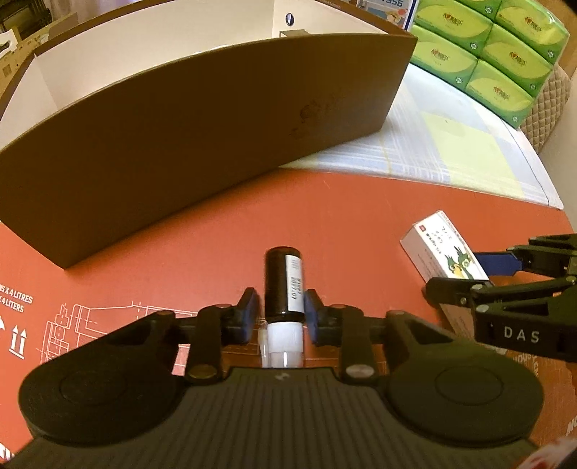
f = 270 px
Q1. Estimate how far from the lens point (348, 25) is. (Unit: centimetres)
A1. 22.0 centimetres

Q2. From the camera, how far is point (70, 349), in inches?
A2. 5.3 inches

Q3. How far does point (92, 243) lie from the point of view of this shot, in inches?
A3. 6.4 inches

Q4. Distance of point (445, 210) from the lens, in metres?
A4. 0.224 metres

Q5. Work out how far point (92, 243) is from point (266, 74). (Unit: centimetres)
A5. 16.6 centimetres

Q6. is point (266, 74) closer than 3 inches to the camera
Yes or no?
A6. no

